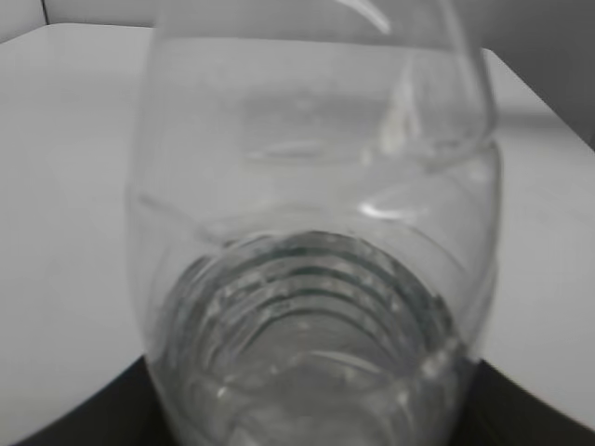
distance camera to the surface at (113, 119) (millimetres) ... 361
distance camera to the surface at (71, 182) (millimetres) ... 279
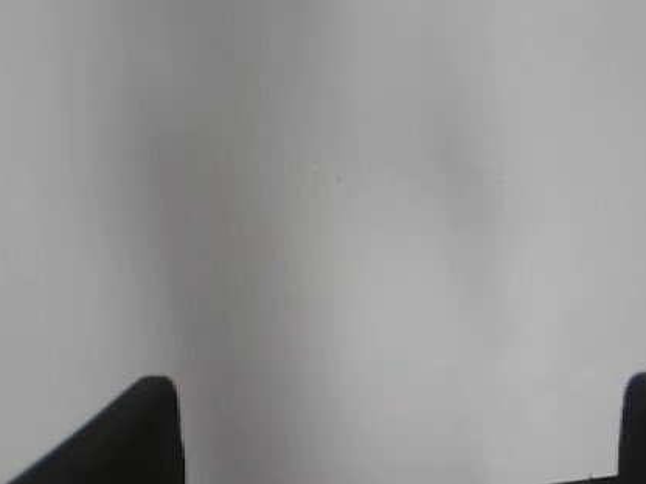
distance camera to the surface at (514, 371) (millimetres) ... 295
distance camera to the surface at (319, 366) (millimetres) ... 305
